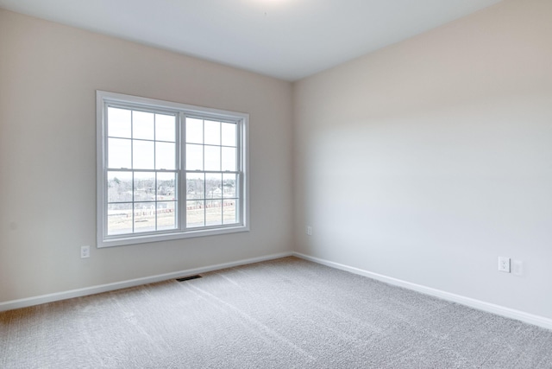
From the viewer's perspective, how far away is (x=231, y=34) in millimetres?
3322

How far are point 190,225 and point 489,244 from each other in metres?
3.26

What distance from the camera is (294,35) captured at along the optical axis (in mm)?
3359

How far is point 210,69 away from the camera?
4.08m

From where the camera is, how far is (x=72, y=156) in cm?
318

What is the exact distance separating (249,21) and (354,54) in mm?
1473

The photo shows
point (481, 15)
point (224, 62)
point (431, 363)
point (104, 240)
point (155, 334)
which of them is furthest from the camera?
point (224, 62)

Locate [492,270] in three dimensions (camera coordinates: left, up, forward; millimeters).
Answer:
(-1948, -774, 2801)

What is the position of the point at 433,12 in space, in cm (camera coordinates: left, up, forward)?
(-145, 158, 287)

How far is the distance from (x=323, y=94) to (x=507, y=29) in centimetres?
218

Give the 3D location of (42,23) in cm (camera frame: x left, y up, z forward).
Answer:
(225, 155, 301)

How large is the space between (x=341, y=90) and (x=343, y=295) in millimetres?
2583

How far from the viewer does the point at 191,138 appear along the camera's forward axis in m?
4.04

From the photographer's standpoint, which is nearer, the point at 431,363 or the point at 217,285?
the point at 431,363

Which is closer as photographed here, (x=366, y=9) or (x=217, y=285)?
(x=366, y=9)

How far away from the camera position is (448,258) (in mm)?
3102

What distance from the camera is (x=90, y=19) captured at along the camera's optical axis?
9.89ft

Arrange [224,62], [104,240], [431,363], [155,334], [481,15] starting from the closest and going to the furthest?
[431,363]
[155,334]
[481,15]
[104,240]
[224,62]

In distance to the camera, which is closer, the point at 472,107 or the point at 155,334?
the point at 155,334

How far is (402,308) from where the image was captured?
2883 mm

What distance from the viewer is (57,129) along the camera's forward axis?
3.09 meters

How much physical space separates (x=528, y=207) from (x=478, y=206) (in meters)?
0.37

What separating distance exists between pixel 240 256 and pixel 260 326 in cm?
188
